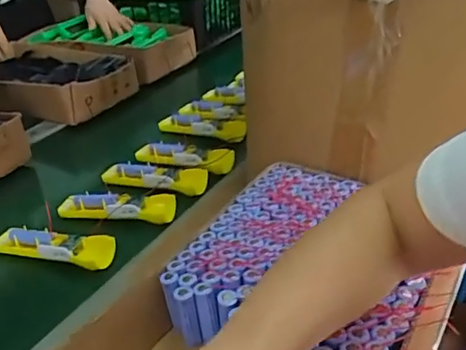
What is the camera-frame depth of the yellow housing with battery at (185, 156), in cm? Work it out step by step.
Opposite edges: (136, 152), (234, 163)
Actual span across the line of sight ~ 15.9 cm
Span in pixels = sqrt((234 - 136)**2 + (163 - 152)**2) = 99 px
Focal length ~ 520 px
Depth = focal length * actual span / span in pixels = 520 * 15.9 / 99 = 83.5 cm
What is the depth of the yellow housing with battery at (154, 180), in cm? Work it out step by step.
Opposite edges: (104, 172), (207, 186)
Actual span across the line of sight ~ 15.7 cm
Span in pixels = sqrt((207 - 104)**2 + (186 - 172)**2) = 104 px
Depth = focal length * actual span / span in pixels = 520 * 15.7 / 104 = 78.5 cm
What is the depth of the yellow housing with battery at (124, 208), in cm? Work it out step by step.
Opposite edges: (57, 208), (176, 209)
Actual span across the line of sight ~ 16.5 cm
Span in pixels = sqrt((176 - 57)**2 + (209 - 208)**2) = 119 px
Depth = focal length * actual span / span in pixels = 520 * 16.5 / 119 = 72.1 cm
